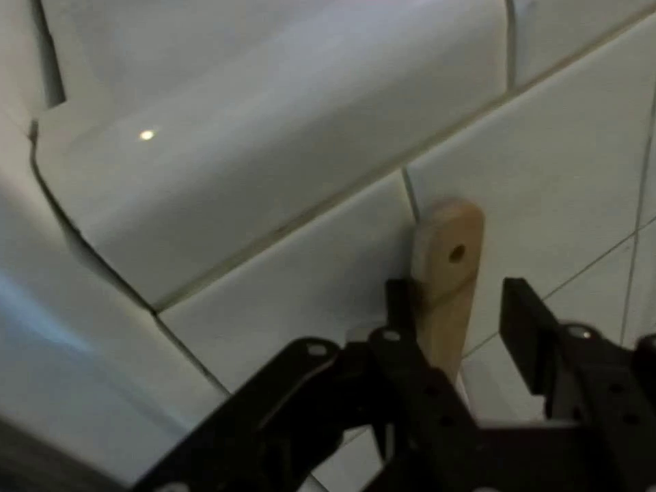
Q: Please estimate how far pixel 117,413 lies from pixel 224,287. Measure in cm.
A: Pixel 224,287 lies at a distance from pixel 117,413 of about 5.1 cm.
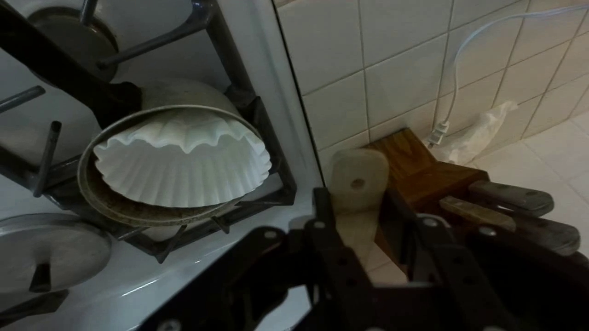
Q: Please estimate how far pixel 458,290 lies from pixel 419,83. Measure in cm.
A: Pixel 419,83 lies at a distance from pixel 458,290 of about 42.0 cm.
